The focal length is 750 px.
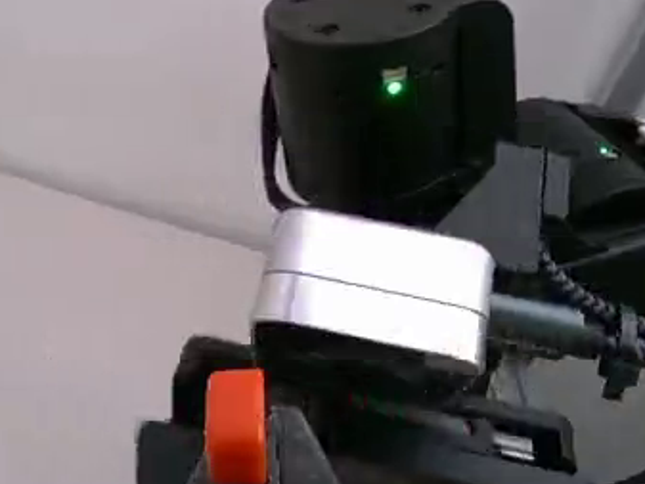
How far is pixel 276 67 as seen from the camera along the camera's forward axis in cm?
21.6

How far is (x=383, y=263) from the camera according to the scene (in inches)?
5.48

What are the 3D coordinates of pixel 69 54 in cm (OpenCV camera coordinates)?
(-32.5, -24.1, 92.2)

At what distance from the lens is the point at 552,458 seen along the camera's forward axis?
19.4 cm

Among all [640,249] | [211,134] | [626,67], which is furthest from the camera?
[211,134]

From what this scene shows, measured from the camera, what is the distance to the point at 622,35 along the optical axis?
89.6cm

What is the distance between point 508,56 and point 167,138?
808mm

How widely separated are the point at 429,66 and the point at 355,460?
10.8cm

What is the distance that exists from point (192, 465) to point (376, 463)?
0.042 meters

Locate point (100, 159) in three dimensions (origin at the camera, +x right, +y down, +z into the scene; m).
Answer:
(-0.306, -0.114, 1.004)

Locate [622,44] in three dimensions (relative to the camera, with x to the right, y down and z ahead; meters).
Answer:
(0.353, -0.233, 0.894)

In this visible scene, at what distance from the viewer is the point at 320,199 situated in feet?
0.766

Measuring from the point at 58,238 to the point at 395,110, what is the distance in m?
0.806

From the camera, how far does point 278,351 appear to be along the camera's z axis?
0.520ft

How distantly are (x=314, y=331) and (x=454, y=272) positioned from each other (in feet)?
0.090

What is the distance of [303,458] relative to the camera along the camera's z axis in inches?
3.18

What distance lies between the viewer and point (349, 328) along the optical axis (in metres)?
0.135

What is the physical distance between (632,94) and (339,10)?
775 mm

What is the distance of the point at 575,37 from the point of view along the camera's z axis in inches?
35.40

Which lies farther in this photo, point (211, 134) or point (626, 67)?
point (211, 134)

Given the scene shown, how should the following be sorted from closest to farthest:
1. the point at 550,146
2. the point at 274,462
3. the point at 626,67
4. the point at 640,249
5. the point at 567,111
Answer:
the point at 274,462 < the point at 640,249 < the point at 550,146 < the point at 567,111 < the point at 626,67

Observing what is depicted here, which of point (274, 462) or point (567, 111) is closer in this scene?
point (274, 462)

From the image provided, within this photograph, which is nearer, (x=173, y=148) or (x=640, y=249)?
(x=640, y=249)
